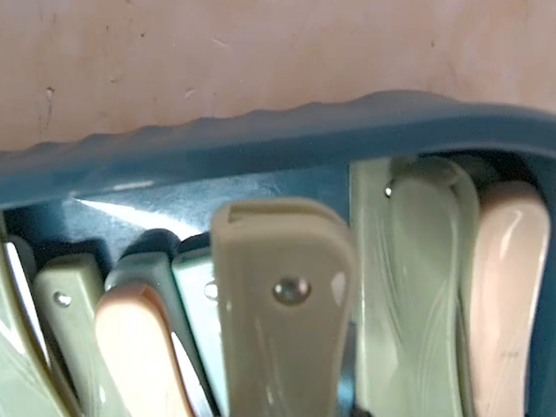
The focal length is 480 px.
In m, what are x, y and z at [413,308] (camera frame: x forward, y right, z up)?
(0.145, 0.041, -0.028)

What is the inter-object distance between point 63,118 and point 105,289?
5.1 centimetres

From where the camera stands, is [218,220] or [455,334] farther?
[455,334]

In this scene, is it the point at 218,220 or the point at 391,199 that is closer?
the point at 218,220

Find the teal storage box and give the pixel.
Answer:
(282, 123)

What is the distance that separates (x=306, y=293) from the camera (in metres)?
0.078

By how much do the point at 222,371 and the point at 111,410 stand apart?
1.70 inches

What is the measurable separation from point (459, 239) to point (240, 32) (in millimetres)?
81

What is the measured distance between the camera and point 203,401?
164 mm

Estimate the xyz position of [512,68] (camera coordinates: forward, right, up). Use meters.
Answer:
(0.133, 0.067, 0.038)

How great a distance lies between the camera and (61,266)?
6.12 inches

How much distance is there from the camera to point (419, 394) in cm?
15.6

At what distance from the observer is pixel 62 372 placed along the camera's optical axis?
0.549 ft

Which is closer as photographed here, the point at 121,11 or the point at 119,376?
the point at 121,11

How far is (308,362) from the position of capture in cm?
8.4

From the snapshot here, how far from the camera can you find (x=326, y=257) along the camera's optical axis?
0.075 meters

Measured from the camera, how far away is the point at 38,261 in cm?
16.3
